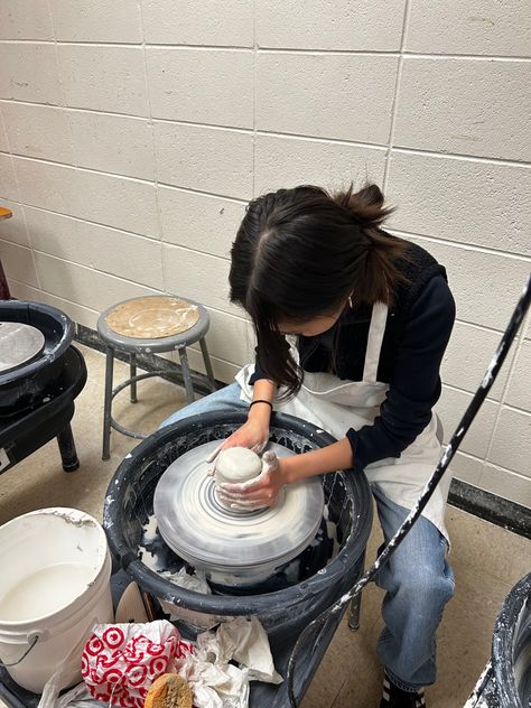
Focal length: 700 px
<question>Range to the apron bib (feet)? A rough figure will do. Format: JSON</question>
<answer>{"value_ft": 5}</answer>
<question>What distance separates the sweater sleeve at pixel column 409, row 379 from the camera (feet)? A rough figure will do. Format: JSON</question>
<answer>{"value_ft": 5}</answer>
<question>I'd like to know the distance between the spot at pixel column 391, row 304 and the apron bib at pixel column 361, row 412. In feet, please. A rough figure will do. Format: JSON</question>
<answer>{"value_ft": 1}</answer>
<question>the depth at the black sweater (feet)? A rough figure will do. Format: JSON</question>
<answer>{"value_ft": 5}</answer>
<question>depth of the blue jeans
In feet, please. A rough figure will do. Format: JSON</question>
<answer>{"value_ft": 5}</answer>
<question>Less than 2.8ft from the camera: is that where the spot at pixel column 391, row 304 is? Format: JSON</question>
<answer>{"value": false}</answer>
